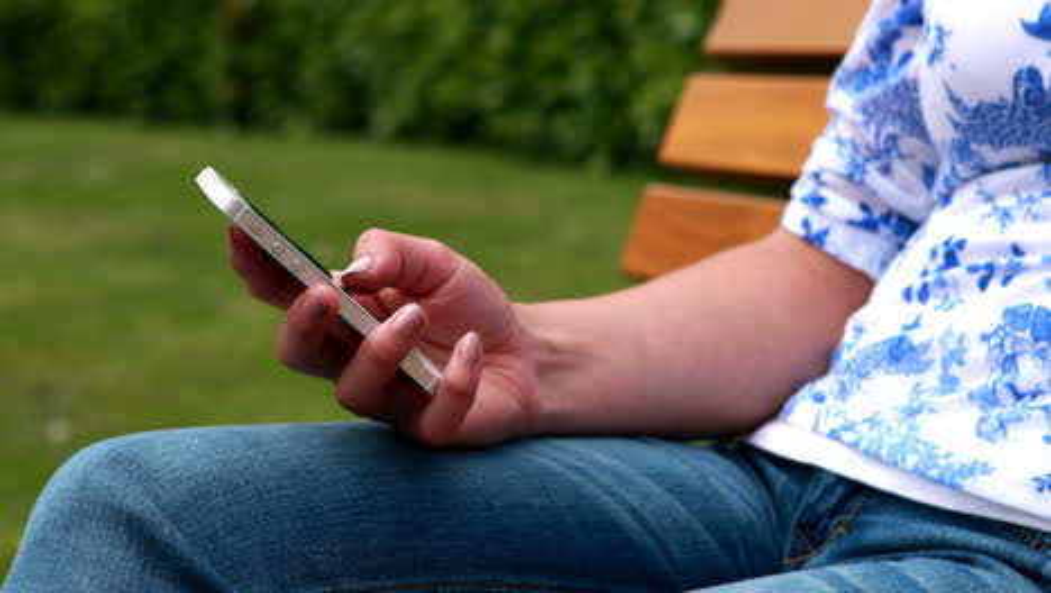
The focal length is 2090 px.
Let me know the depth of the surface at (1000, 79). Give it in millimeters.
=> 868 millimeters.
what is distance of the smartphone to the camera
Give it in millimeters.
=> 801 millimeters.
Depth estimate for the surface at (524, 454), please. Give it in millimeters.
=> 885 millimeters.
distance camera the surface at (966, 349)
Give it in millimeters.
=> 853 millimeters.
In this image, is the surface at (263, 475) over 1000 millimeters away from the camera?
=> No.
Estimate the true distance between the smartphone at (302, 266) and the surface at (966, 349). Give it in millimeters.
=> 272 millimeters.
